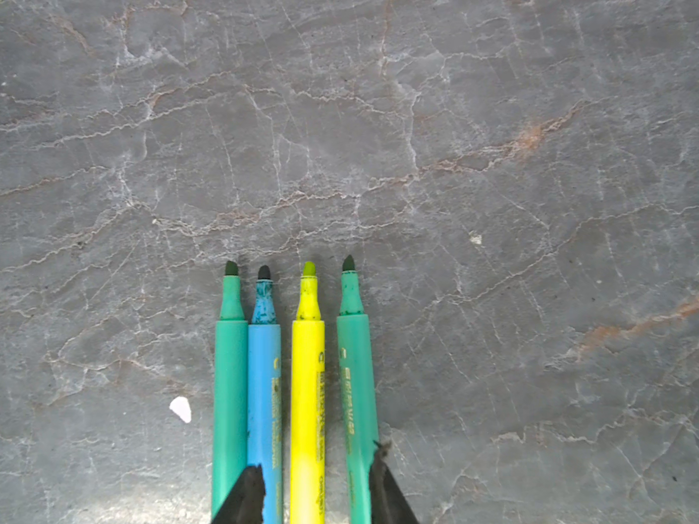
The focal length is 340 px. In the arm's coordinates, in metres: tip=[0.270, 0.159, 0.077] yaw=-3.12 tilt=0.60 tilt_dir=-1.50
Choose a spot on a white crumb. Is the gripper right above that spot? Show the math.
White crumb: at (180, 409)
Where the gripper would land: (313, 433)
Offset right in the image ≈ -0.063 m
Offset up in the image ≈ 0.007 m
Image right, in the arm's axes = (cos(yaw), sin(yaw)) = (cos(-3.12), sin(-3.12)) = (-1.000, -0.022)
Image up, in the arm's axes = (-sin(yaw), cos(yaw)) = (0.022, -1.000)
Move = offset right * image right + offset up * image up = -0.063 * (-1.000, -0.022) + 0.007 * (0.022, -1.000) = (0.063, -0.006) m
Target = tip + move = (0.270, 0.159) + (0.063, -0.006) = (0.333, 0.153) m
Length of the move = sqrt(0.063^2 + (-0.006)^2) = 0.063 m
Lined up (within 0.02 m)? 0.063 >= 0.02, so no
